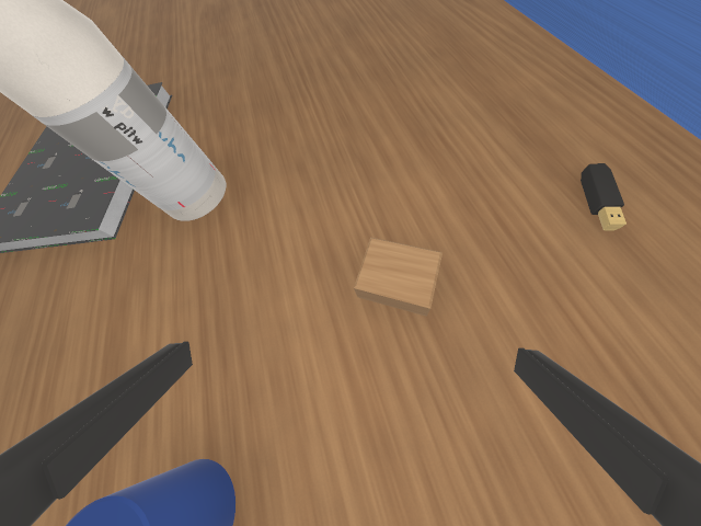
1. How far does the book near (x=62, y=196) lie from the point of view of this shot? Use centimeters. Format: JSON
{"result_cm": 22.4}
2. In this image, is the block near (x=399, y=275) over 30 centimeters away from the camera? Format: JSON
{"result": false}
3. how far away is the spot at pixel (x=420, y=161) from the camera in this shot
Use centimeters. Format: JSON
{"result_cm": 19.8}
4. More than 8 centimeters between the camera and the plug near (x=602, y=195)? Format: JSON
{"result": true}
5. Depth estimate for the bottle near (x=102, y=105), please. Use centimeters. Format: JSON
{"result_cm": 13.1}
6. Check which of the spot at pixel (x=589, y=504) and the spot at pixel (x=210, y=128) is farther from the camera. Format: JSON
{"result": "spot at pixel (x=210, y=128)"}
